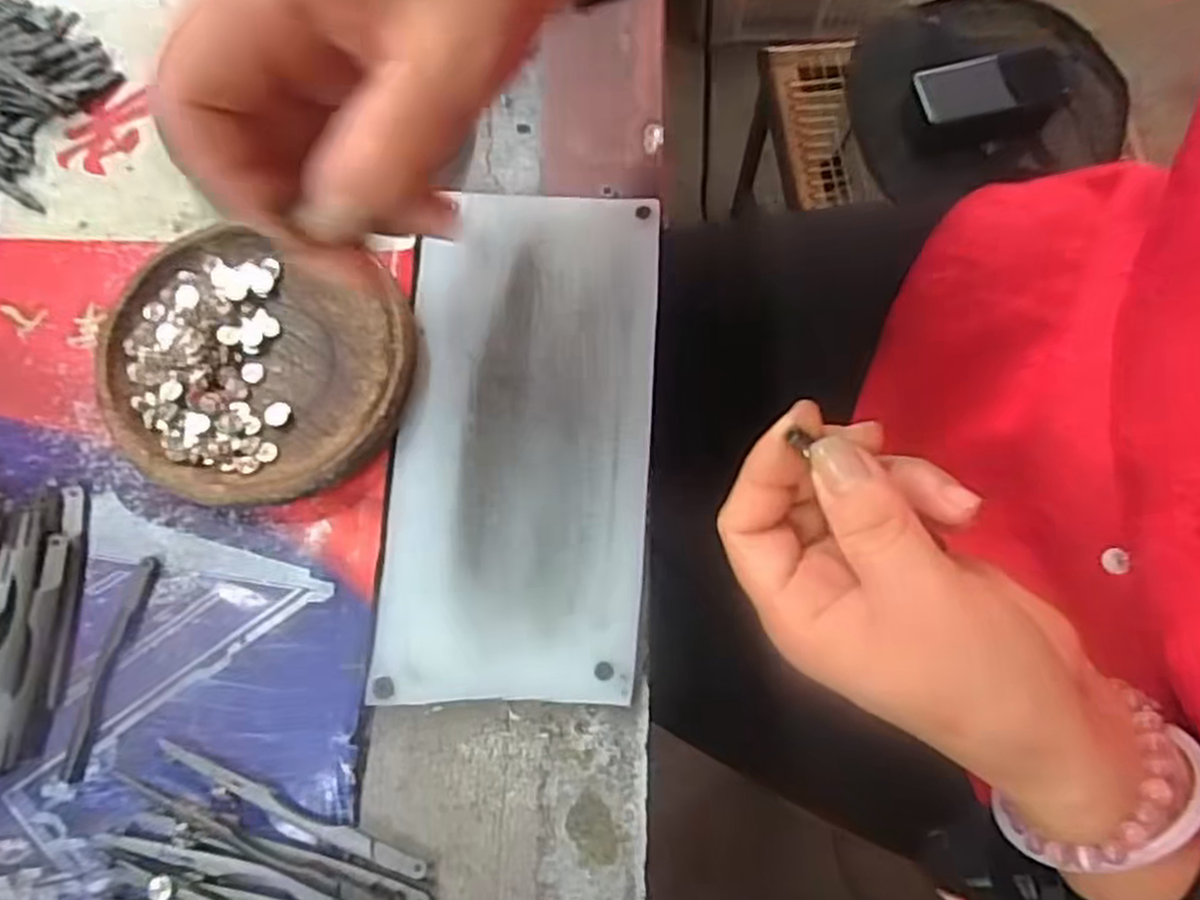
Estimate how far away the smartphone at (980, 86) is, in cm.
68.8
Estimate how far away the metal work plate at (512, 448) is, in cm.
29.3
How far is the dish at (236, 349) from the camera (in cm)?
29.3
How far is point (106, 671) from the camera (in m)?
0.279
